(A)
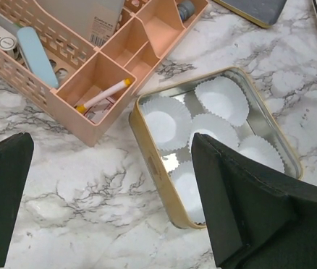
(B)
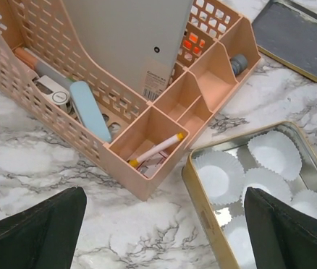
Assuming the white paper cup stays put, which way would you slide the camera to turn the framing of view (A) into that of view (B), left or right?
Left.
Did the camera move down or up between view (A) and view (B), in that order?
Up.
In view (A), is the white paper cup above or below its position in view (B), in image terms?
Above.
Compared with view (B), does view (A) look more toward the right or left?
Right.
